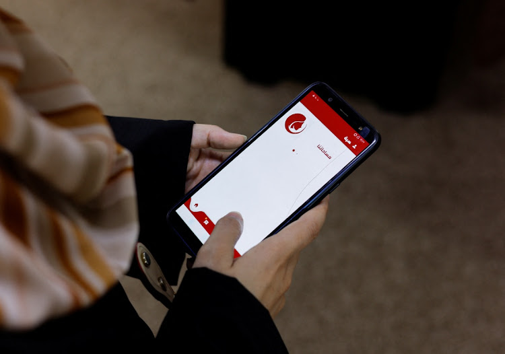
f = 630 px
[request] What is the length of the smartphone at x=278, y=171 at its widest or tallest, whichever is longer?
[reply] 13.8 cm
